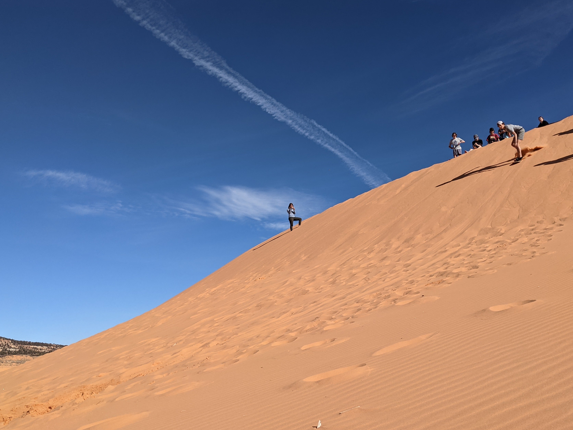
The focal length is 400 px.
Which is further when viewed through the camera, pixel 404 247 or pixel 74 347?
pixel 74 347

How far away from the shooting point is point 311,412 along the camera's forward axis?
3091 millimetres

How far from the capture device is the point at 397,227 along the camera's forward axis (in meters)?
12.0

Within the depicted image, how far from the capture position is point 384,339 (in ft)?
14.8

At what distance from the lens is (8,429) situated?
17.9 feet

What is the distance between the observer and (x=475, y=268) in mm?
6643

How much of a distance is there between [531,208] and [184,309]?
10.5 metres

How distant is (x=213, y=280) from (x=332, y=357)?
46.1 ft

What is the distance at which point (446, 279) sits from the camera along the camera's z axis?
654 cm

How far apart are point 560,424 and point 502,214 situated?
8.28 meters

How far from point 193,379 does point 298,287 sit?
5.01 meters

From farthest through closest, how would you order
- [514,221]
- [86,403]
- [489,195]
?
1. [489,195]
2. [514,221]
3. [86,403]

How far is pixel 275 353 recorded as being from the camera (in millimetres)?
5393

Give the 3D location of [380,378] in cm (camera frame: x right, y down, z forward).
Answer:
(81, 140, 337)

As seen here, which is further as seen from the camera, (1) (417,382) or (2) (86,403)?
(2) (86,403)

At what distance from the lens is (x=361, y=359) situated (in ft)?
13.2

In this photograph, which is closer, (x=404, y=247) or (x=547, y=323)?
(x=547, y=323)

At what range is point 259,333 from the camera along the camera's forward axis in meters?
6.93

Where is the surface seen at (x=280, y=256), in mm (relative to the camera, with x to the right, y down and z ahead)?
(-203, 1627, 15533)

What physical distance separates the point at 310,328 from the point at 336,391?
2.80 meters

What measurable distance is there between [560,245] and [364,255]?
17.4 feet

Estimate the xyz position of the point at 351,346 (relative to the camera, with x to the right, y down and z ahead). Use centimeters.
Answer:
(76, 153, 461)

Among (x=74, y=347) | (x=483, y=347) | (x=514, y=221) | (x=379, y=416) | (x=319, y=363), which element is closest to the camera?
(x=379, y=416)
